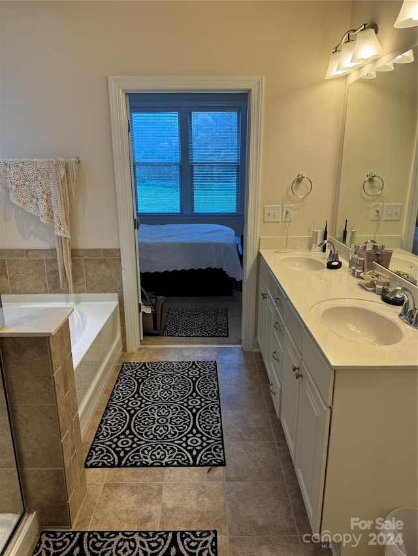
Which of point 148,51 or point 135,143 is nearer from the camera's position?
point 148,51

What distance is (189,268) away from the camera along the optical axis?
430 centimetres

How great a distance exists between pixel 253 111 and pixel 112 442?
240 centimetres

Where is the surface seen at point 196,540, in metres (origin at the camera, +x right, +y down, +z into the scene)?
(-0.05, 1.13, 1.59)

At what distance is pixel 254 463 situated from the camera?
200 cm

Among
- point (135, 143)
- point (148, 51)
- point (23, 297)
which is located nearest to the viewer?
point (148, 51)

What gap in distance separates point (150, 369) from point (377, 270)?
1.81 m

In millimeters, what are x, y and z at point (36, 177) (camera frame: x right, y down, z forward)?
(-1254, -730, 2693)

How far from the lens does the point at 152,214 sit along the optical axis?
21.0ft

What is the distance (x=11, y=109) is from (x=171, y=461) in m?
2.62

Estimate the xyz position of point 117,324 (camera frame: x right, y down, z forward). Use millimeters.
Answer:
(-769, 394, 3111)

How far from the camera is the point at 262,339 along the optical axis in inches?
114

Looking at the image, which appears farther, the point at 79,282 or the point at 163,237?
the point at 163,237

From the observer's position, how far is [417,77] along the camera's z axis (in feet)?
5.68

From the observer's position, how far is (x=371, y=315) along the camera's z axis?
171 centimetres

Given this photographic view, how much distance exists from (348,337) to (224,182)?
5.03 metres

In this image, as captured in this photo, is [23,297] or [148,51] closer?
[148,51]

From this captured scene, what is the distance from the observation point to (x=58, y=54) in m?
2.60

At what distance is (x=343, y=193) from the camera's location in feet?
8.91

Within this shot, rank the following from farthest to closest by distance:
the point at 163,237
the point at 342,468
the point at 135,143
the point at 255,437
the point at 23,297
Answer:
the point at 135,143
the point at 163,237
the point at 23,297
the point at 255,437
the point at 342,468

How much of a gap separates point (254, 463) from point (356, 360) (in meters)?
1.07

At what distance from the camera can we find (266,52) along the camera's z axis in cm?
260

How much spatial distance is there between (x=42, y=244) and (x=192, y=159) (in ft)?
12.6
